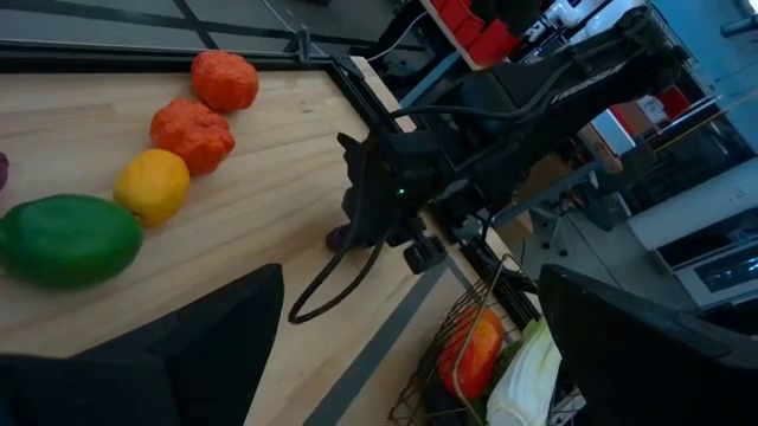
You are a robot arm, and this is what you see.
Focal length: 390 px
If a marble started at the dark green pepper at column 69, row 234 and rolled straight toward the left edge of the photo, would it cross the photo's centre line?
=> no
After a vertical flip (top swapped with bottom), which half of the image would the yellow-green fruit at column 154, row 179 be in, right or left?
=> left
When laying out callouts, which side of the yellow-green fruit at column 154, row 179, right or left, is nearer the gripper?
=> right
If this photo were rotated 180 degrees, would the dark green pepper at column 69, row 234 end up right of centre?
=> yes
